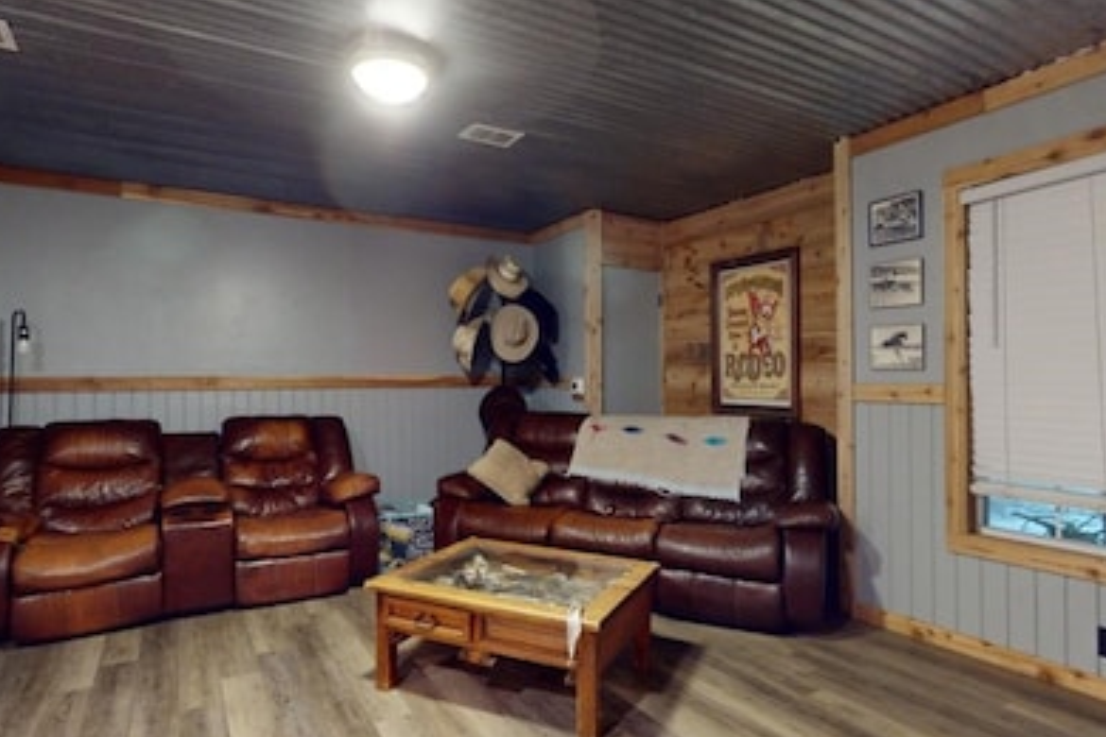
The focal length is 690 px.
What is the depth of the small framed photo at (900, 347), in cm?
349.1
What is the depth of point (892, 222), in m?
3.469
